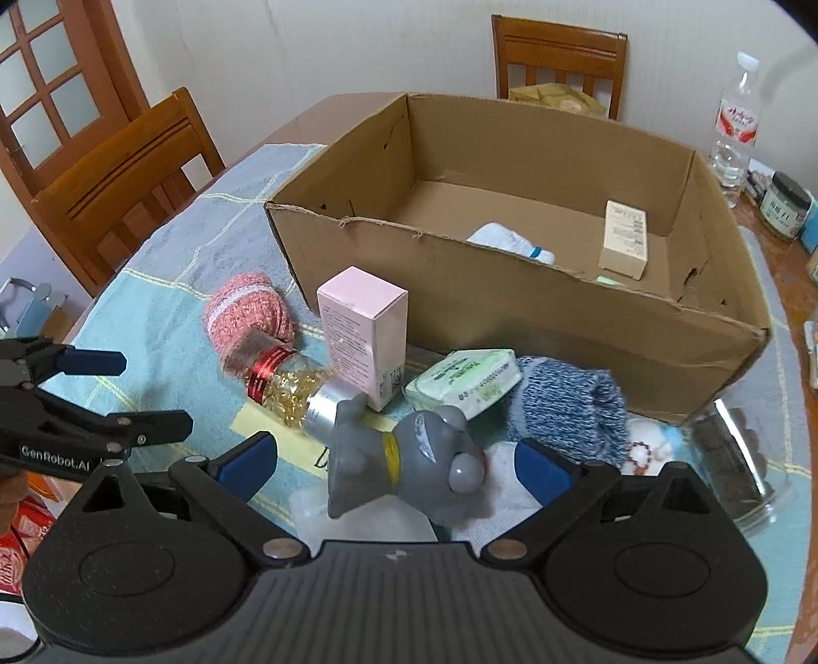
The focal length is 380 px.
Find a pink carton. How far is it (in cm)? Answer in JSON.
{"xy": [363, 332], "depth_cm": 18.9}
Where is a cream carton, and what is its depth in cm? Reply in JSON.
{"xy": [624, 240], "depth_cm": 27.2}
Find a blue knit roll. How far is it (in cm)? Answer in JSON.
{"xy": [568, 409], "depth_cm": 16.0}
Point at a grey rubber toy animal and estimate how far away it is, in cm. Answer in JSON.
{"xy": [409, 460], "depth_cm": 14.5}
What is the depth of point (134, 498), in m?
0.061
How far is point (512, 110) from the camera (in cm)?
28.1
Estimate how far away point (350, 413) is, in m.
0.208
